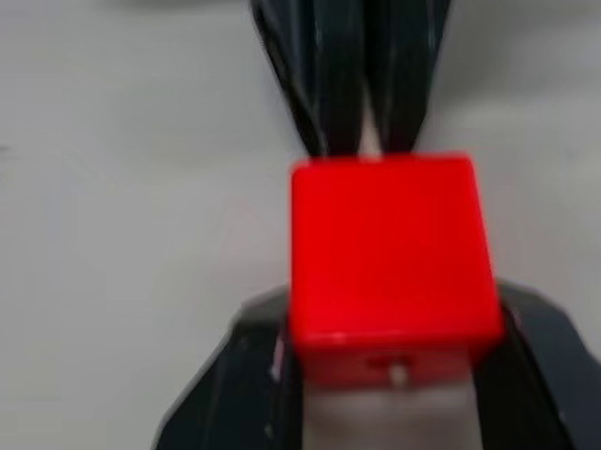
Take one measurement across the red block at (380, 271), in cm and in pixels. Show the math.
True size ≈ 2.7 cm
Edges: (292, 276), (491, 266)
Size in the image = √((491 - 292)² + (276 - 266)²) = 199 px
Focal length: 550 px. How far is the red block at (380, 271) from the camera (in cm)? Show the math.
Depth = focal length × true size / size in the image = 550 × 2.7 / 199 = 7.5 cm
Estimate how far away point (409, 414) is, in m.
0.094
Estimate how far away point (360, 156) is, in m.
0.095
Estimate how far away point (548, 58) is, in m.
0.123
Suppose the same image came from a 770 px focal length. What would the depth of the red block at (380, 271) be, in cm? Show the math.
Depth = focal length × true size / size in the image = 770 × 2.7 / 199 = 10.4 cm
